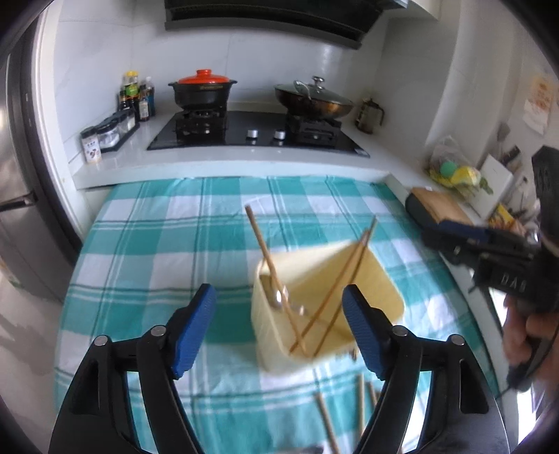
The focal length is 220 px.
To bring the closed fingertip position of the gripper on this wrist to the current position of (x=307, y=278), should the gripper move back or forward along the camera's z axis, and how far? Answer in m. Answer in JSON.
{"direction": "forward", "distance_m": 0.167}

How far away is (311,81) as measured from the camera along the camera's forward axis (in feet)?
2.868

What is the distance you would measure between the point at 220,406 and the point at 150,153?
0.621 metres

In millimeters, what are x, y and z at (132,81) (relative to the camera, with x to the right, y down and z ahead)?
(-623, -640, 597)

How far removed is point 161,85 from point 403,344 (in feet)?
3.753

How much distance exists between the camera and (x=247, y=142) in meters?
0.615

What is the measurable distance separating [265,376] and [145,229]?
0.360 meters

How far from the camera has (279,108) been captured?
3.092 feet

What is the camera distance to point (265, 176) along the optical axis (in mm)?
576

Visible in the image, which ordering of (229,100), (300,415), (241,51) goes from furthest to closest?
(229,100) > (241,51) > (300,415)

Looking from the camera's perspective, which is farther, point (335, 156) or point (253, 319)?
point (335, 156)

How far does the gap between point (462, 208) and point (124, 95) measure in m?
1.398

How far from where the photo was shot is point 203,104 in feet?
1.988

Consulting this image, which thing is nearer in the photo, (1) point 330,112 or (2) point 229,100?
(1) point 330,112

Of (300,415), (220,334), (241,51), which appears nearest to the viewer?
(300,415)

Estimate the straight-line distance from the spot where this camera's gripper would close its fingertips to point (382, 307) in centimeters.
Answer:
18.2

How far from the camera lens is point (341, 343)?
288mm

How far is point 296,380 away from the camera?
0.247m

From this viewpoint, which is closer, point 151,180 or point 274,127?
point 151,180

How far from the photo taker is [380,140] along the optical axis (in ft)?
3.061

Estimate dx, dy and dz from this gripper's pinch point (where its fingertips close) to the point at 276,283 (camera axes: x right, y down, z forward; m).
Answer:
(-0.001, 0.022, 0.101)

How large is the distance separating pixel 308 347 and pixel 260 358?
0.071m

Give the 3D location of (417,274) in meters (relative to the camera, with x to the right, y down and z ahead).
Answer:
(0.318, 0.098, 0.411)

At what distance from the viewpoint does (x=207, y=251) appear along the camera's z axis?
1.253 ft

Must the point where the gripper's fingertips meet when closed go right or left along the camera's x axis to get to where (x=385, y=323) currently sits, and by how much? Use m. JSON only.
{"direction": "right", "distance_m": 0.049}

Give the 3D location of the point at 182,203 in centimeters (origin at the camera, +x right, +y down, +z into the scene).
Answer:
(-22.1, -6.5, 46.4)

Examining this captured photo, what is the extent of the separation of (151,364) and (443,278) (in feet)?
1.915
